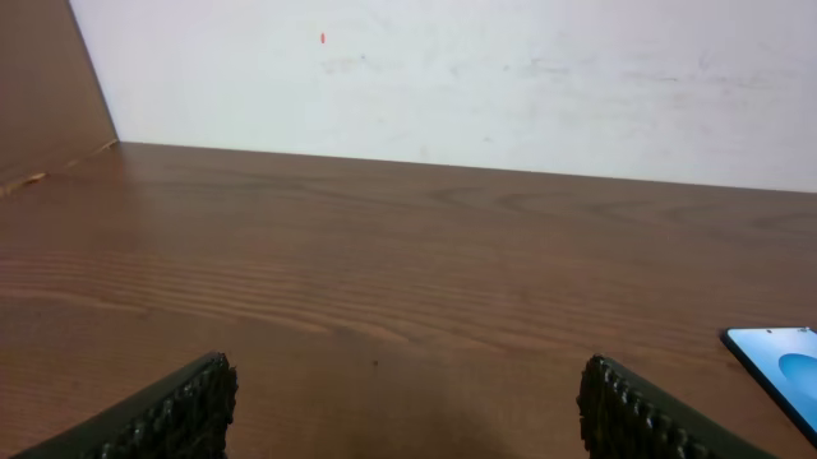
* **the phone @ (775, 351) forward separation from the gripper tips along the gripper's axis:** 167 millimetres
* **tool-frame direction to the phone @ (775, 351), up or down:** down
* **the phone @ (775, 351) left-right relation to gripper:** right
